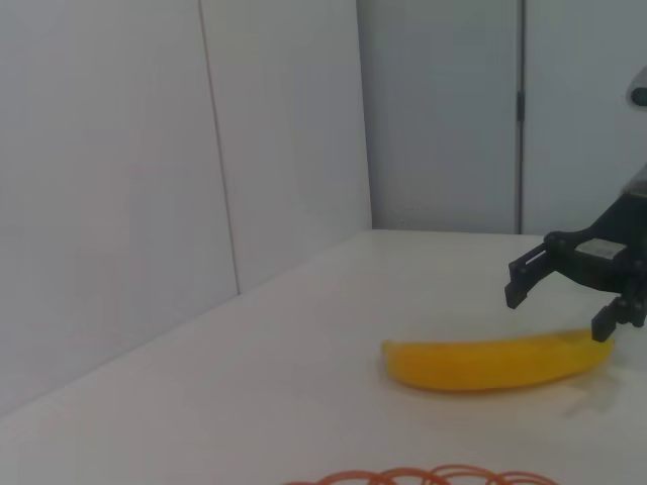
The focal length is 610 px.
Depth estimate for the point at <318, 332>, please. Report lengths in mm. 633
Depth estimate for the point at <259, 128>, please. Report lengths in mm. 782
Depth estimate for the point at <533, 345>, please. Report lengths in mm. 487
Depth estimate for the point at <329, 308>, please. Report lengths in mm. 701
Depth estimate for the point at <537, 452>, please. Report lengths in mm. 402
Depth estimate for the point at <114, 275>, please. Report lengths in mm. 606
